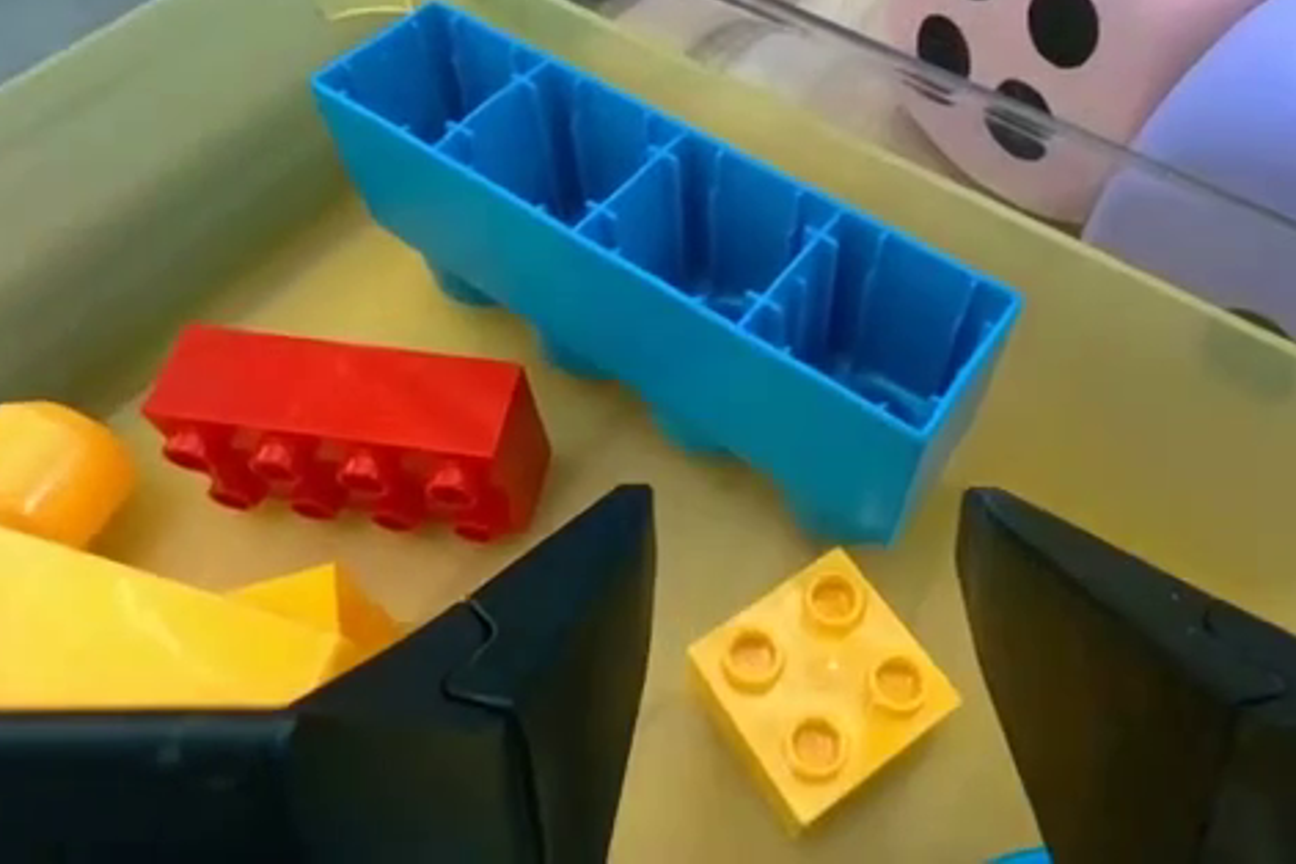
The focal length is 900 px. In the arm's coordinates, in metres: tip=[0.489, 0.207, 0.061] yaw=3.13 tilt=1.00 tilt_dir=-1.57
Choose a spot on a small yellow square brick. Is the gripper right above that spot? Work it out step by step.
Small yellow square brick: pixel (829, 672)
Going straight down, the gripper lands at: (803, 652)
Offset right in the picture ≈ 0.004 m
Offset up in the picture ≈ -0.003 m
Picture right, in the arm's axes = (cos(yaw), sin(yaw)) = (cos(3.13), sin(3.13)) = (-1.000, 0.012)
Picture up, in the arm's axes = (-sin(yaw), cos(yaw)) = (-0.012, -1.000)
Move = offset right * picture right + offset up * picture up = 0.004 * (-1.000, 0.012) + (-0.003) * (-0.012, -1.000) = (-0.004, 0.003) m
Goal = tip + move = (0.489, 0.207) + (-0.004, 0.003) = (0.485, 0.210) m
Length of the move = sqrt((-0.004)^2 + 0.003^2) = 0.005 m
Lined up (within 0.02 m)? 0.005 < 0.02, so yes
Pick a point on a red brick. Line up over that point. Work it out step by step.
Red brick: pixel (345, 425)
Going straight down, the gripper lands at: (803, 652)
Offset right in the picture ≈ -0.075 m
Offset up in the picture ≈ 0.033 m
Picture right, in the arm's axes = (cos(yaw), sin(yaw)) = (cos(3.13), sin(3.13)) = (-1.000, 0.012)
Picture up, in the arm's axes = (-sin(yaw), cos(yaw)) = (-0.012, -1.000)
Move = offset right * picture right + offset up * picture up = -0.075 * (-1.000, 0.012) + 0.033 * (-0.012, -1.000) = (0.075, -0.034) m
Goal = tip + move = (0.489, 0.207) + (0.075, -0.034) = (0.564, 0.173) m
Length of the move = sqrt(0.075^2 + (-0.034)^2) = 0.082 m
Already lined up (within 0.02 m)? 0.082 >= 0.02, so no
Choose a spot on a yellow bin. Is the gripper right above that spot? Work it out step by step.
Yellow bin: pixel (125, 177)
Going straight down, the gripper lands at: (803, 652)
Offset right in the picture ≈ -0.125 m
Offset up in the picture ≈ 0.079 m
Picture right, in the arm's axes = (cos(yaw), sin(yaw)) = (cos(3.13), sin(3.13)) = (-1.000, 0.012)
Picture up, in the arm's axes = (-sin(yaw), cos(yaw)) = (-0.012, -1.000)
Move = offset right * picture right + offset up * picture up = -0.125 * (-1.000, 0.012) + 0.079 * (-0.012, -1.000) = (0.124, -0.081) m
Goal = tip + move = (0.489, 0.207) + (0.124, -0.081) = (0.613, 0.126) m
Length of the move = sqrt(0.124^2 + (-0.081)^2) = 0.148 m
Lined up (within 0.02 m)? 0.148 >= 0.02, so no
